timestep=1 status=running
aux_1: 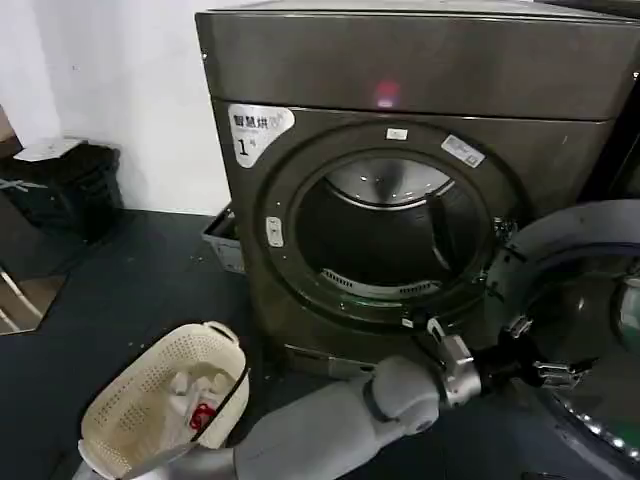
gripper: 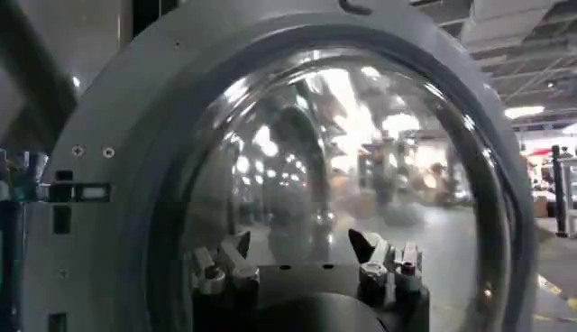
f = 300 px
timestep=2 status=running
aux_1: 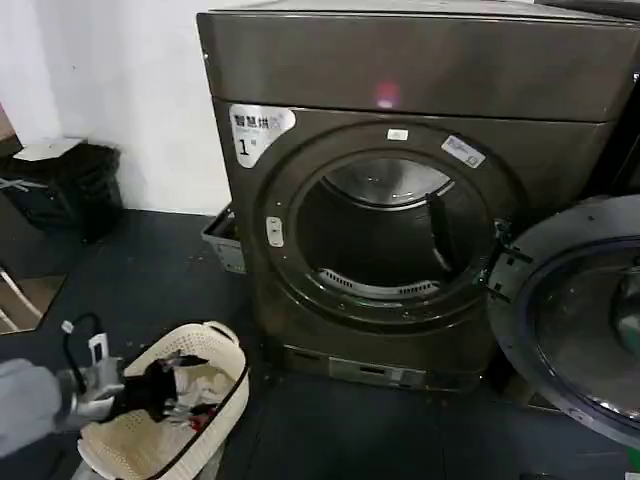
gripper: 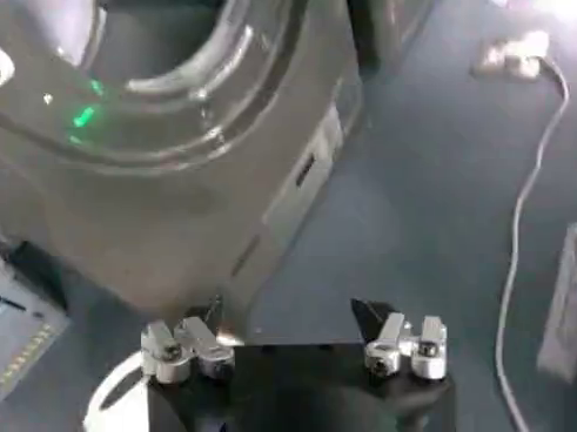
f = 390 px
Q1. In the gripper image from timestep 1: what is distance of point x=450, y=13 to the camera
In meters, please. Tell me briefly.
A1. Estimated at 5.81 meters.

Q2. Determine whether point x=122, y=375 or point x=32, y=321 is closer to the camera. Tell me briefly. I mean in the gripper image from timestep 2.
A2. Should be point x=122, y=375.

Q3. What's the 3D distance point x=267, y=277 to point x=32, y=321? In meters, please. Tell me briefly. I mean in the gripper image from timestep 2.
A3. Approximately 0.47 meters.

